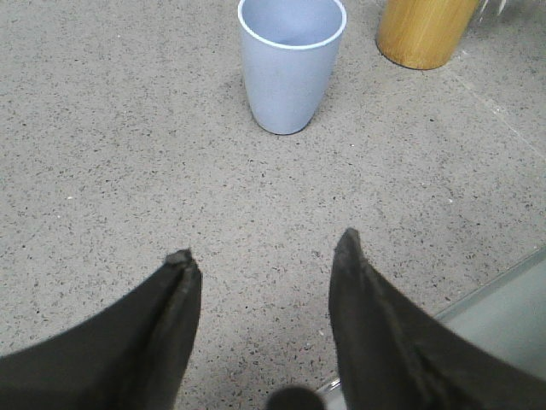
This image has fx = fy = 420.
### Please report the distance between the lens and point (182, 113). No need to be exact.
The depth is 0.39 m.

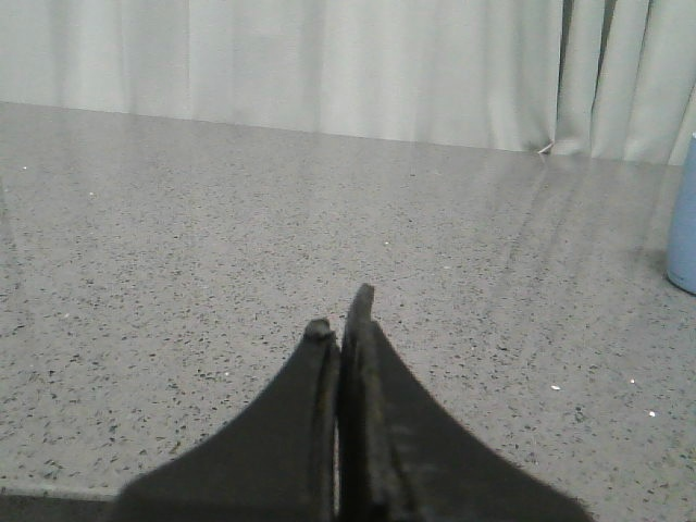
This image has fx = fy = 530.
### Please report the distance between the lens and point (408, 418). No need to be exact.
The depth is 0.08 m.

